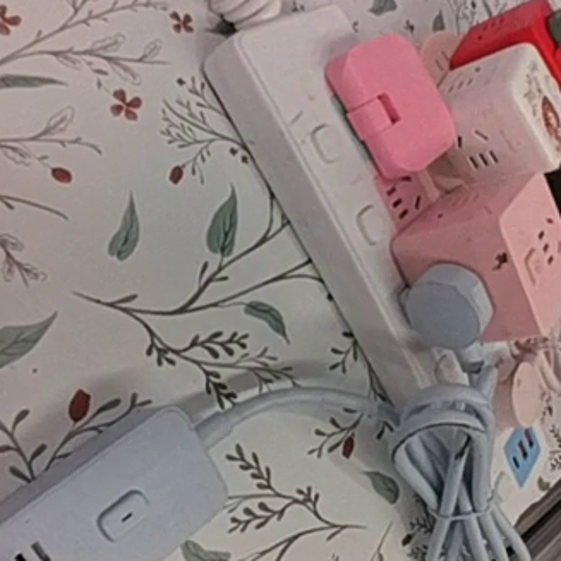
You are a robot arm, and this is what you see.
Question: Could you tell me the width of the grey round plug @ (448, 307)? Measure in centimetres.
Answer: It's about 3.6 cm across.

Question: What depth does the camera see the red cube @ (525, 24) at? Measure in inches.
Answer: About 11.2 in.

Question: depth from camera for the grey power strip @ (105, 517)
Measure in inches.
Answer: Approximately 6.6 in.

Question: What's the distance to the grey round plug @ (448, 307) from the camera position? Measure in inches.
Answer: Roughly 9.5 in from the viewpoint.

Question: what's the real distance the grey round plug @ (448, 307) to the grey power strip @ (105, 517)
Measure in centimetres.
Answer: 15.6 cm

